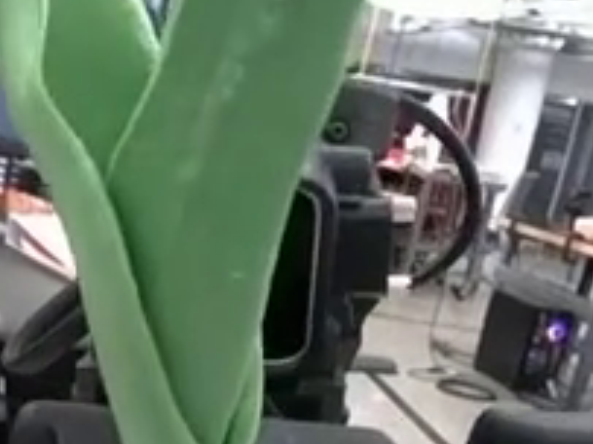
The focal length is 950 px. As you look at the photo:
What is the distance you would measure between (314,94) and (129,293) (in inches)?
1.02

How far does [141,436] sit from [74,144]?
0.032m

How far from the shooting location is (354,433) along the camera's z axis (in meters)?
0.182

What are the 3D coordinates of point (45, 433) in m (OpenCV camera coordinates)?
(-0.049, 0.041, 0.176)

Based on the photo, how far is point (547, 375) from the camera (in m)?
4.949

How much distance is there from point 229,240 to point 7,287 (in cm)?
94.2

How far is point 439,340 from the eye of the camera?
17.622ft

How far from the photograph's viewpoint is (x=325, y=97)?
9.1 centimetres

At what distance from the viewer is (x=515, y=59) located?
5.314 metres

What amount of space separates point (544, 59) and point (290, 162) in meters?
5.373

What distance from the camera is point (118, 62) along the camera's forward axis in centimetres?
9.4

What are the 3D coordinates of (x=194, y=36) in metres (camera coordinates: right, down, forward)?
(-0.009, -0.016, 0.086)

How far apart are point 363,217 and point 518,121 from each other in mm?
5237

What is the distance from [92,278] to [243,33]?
2.9cm

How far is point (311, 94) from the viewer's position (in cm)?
8.9

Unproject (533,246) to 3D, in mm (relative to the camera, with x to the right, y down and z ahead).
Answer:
(1201, 151, 5339)

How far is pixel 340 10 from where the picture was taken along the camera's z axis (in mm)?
86

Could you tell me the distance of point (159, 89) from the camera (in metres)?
0.088
